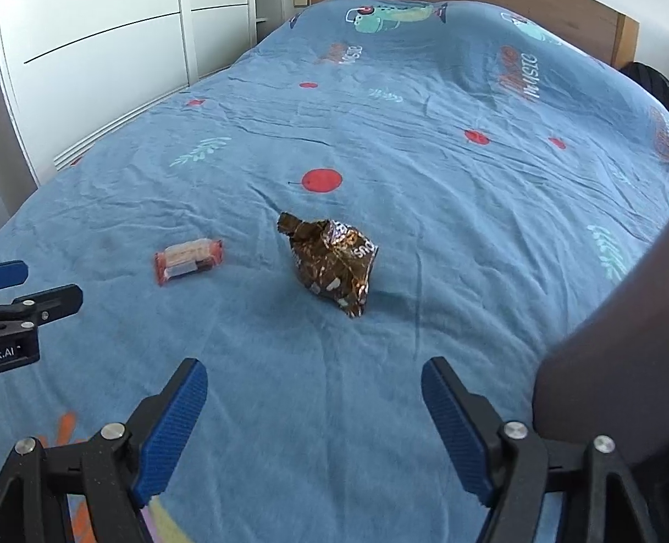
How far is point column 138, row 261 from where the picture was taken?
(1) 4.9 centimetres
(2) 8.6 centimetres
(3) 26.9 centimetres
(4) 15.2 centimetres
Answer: 3
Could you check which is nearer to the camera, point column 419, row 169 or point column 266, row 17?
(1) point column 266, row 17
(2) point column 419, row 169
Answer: 2
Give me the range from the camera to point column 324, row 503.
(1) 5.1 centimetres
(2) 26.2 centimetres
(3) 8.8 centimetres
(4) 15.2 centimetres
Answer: 4
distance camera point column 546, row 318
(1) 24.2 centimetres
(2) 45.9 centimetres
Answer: 1
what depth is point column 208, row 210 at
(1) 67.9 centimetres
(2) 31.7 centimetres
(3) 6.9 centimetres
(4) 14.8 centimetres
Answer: 2
